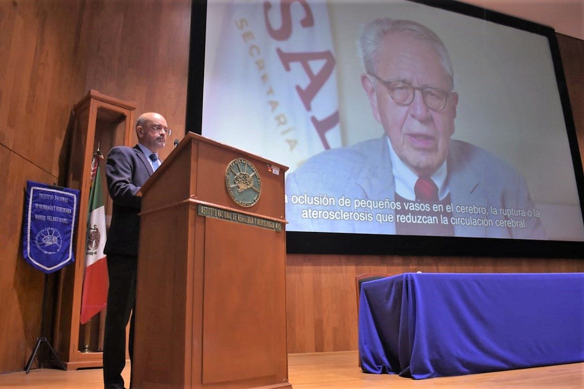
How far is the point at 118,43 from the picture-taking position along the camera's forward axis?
4297 mm

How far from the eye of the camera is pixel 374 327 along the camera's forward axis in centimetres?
284

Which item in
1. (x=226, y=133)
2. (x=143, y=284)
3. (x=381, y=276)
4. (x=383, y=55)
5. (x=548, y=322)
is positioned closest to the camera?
(x=143, y=284)

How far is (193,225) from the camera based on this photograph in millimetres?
1476

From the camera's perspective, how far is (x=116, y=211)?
1.79 metres

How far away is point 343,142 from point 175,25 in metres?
1.99

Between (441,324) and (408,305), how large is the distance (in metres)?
0.20

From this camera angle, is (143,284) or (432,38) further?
(432,38)

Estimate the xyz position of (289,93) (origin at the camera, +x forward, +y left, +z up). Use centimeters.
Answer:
(457, 3, 99)

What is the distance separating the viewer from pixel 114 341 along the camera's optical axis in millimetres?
1708

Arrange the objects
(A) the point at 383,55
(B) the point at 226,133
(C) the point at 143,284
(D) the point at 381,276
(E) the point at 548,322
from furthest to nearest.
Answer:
(A) the point at 383,55 → (B) the point at 226,133 → (D) the point at 381,276 → (E) the point at 548,322 → (C) the point at 143,284

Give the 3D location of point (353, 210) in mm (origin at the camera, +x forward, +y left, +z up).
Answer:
(4461, -591, -158)

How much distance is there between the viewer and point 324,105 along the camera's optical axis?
15.3 ft

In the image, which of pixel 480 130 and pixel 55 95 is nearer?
pixel 55 95

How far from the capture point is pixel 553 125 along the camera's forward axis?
5754 millimetres

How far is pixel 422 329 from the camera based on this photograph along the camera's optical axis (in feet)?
7.93

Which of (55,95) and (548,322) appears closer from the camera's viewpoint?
(548,322)

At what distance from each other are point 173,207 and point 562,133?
18.7 feet

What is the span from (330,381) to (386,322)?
0.56 metres

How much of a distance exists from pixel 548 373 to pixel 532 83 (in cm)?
440

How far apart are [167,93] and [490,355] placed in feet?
11.1

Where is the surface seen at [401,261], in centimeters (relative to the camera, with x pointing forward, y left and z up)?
(464, -109, -67)

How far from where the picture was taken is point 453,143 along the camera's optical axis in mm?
5109
